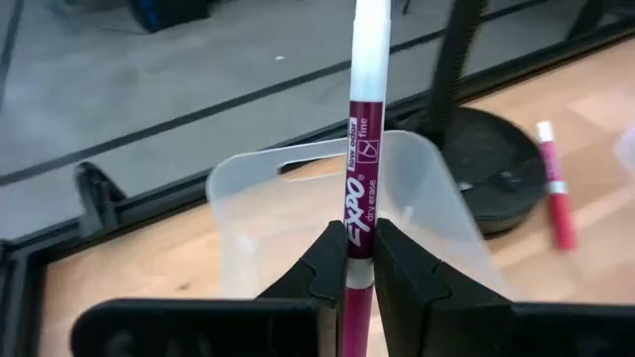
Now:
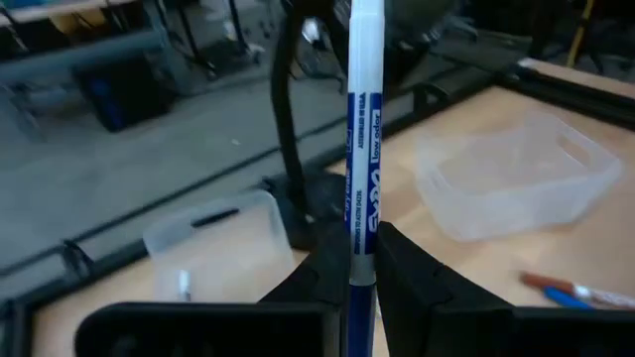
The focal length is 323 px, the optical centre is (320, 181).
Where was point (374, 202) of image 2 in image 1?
moved
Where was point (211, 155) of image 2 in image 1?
[253, 71]
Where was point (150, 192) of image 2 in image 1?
[185, 105]
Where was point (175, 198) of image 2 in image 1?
[211, 115]
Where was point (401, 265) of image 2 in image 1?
on the gripper
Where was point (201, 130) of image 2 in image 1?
[243, 41]
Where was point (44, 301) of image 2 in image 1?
[56, 252]
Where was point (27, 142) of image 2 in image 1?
[60, 33]
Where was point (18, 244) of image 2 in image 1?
[54, 142]
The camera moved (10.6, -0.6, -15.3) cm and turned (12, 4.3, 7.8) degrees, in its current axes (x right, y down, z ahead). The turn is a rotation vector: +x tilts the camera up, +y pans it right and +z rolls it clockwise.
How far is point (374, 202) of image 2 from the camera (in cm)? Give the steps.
Same point in image 1: it moved, so can't triangulate
Depth by eye ≈ 9.6 cm
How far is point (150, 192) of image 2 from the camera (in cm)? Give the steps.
Same point in image 1: (185, 105)
Lens distortion: small
Corrected for the turn = (185, 105) rotated by (-12, -4.3, -7.8) degrees = (154, 193)
Shift in x = 154 - 150 = 4 px, too small to triangulate
Depth by eye ≈ 178.3 cm
